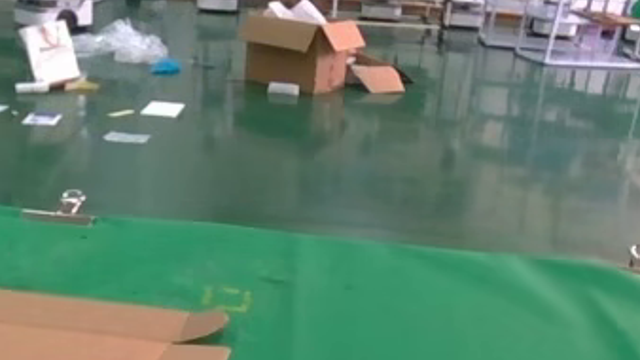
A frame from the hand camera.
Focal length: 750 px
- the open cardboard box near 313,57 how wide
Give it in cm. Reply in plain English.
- Roughly 36.1 centimetres.
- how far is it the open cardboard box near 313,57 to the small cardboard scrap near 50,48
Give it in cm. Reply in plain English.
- It comes to 136.3 centimetres.
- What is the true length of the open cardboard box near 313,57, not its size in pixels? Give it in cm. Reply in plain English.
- It comes to about 55.4 centimetres.
